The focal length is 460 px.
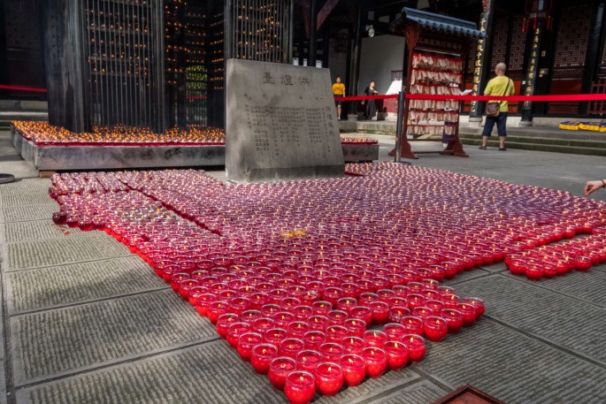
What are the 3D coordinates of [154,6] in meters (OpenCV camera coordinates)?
(-2.13, -2.80, 6.53)

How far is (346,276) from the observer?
204 cm

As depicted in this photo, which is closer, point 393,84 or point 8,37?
point 8,37

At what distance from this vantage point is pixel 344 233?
2.75m

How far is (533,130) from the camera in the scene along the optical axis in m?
10.7

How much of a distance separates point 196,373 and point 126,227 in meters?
1.56

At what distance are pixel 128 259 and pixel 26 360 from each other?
0.96m

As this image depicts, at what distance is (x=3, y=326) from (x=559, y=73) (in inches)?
551

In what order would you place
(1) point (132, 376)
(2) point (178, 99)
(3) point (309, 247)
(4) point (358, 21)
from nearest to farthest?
(1) point (132, 376) < (3) point (309, 247) < (2) point (178, 99) < (4) point (358, 21)

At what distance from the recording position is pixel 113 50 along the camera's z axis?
642 cm

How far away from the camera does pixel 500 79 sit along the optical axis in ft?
26.3

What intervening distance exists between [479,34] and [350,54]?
9565 millimetres

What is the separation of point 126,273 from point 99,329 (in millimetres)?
553

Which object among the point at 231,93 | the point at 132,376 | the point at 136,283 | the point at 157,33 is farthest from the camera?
the point at 157,33

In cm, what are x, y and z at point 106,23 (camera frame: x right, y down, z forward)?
(-274, -249, 635)

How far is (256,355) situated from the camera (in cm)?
137

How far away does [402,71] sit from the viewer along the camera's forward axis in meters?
17.6

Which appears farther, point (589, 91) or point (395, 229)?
point (589, 91)

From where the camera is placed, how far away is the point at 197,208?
327 centimetres

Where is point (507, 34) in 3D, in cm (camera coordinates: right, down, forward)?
(608, -500, 1354)

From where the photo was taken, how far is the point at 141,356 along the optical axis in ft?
4.71

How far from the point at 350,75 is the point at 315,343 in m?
15.0

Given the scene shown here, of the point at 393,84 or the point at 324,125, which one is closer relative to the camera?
the point at 324,125
